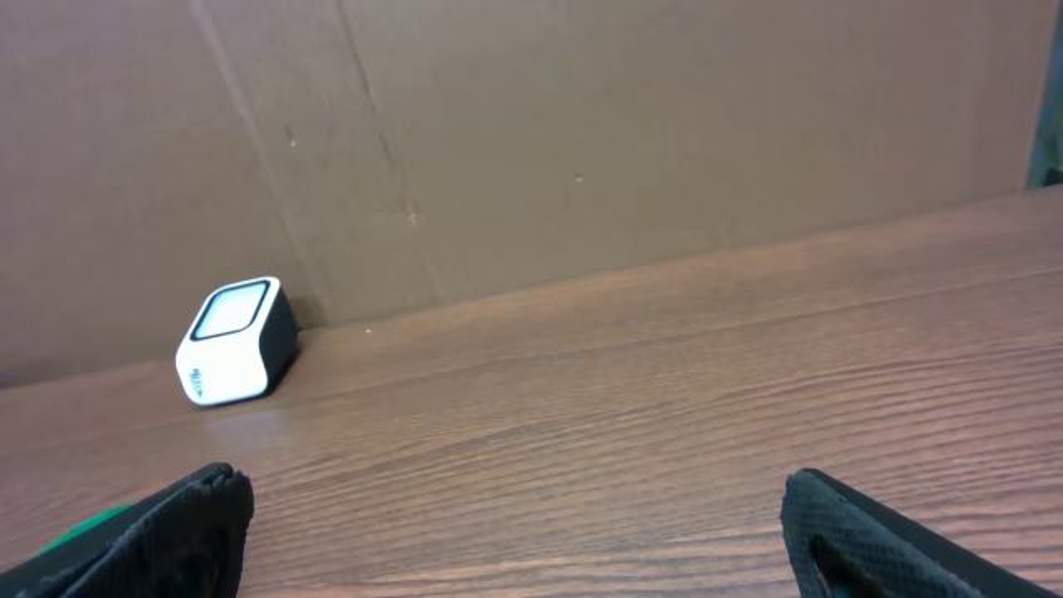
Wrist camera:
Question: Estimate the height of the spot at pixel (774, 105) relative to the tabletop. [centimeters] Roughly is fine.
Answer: 15 cm

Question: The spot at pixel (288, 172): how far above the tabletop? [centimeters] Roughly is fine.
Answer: 19 cm

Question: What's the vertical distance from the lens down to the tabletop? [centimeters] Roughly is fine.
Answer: 26 cm

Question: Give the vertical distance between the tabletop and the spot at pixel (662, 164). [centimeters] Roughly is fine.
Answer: 11 cm

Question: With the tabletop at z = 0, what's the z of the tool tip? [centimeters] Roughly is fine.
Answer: 19 cm

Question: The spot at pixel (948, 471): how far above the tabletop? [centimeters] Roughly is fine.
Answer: 0 cm

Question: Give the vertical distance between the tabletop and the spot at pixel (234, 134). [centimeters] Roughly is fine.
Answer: 24 cm

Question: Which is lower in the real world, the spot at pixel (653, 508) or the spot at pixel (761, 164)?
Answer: The spot at pixel (653, 508)

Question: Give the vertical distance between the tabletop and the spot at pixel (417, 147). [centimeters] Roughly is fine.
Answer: 19 cm

